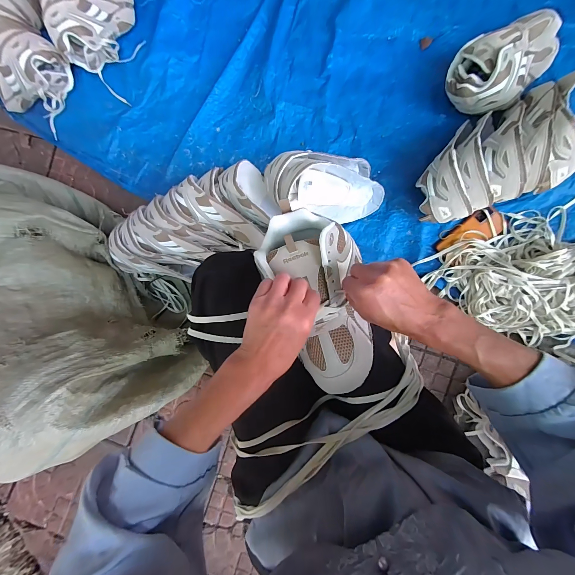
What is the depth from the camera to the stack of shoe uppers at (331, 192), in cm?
65.5
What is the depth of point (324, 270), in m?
0.33
